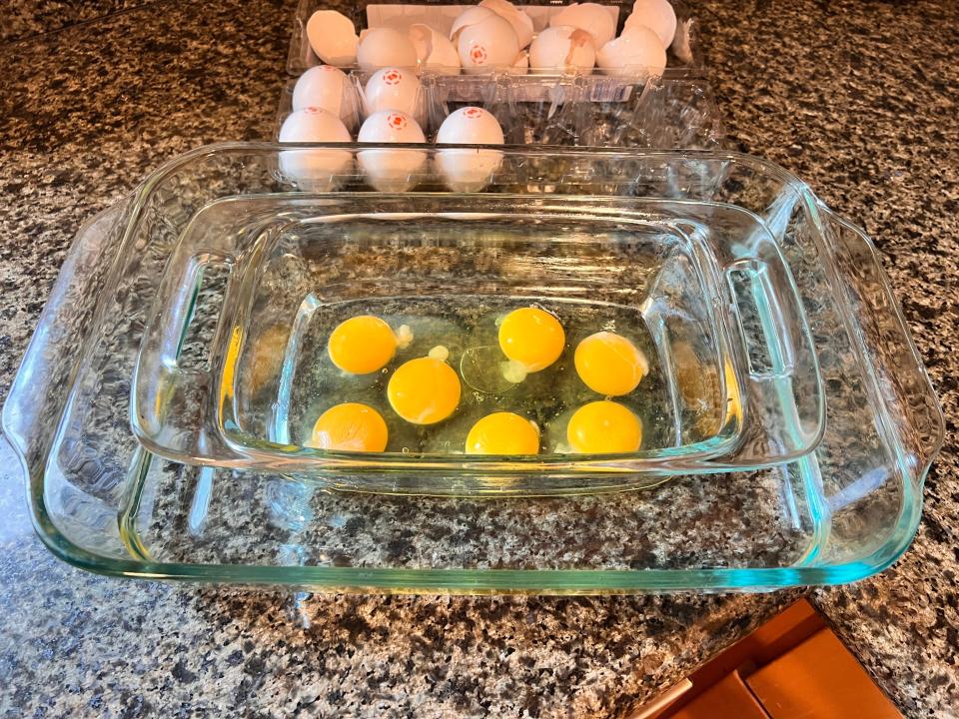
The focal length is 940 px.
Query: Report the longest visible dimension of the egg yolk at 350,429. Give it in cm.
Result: 3.9cm.
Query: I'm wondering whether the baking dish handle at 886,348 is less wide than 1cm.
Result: No.
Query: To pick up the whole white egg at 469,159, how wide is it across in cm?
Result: 4.0cm.
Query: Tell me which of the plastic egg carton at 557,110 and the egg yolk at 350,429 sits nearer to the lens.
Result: The egg yolk.
